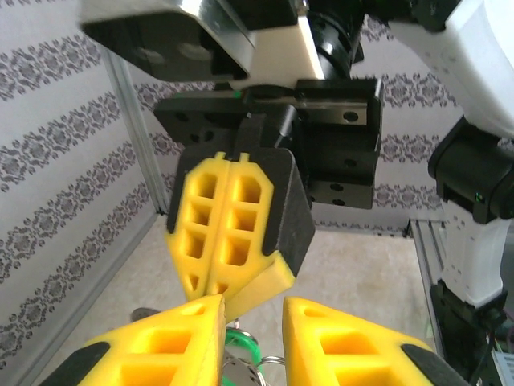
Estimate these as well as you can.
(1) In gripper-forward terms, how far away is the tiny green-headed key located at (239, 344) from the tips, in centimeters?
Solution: about 2 centimeters
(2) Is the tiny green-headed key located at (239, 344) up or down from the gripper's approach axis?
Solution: down
